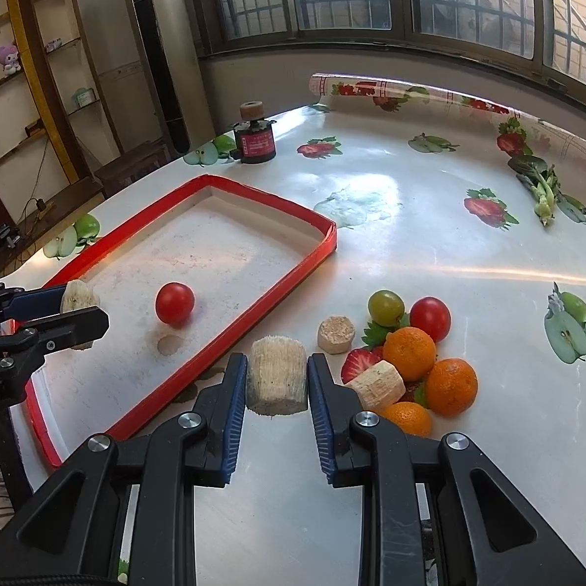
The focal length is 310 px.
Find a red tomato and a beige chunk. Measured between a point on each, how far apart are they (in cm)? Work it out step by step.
Red tomato: at (430, 314), depth ≈ 18.8 cm
Beige chunk: at (276, 375), depth ≈ 11.1 cm
Gap across the image ≈ 10.6 cm
Depth gap = 18.8 - 11.1 = 7.7 cm
Total distance = √(gap across the image² + depth gap²) = √(10.6² + 7.7²) = 13.1 cm
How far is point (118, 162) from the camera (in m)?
1.452
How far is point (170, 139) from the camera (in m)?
1.830
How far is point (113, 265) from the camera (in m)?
0.312
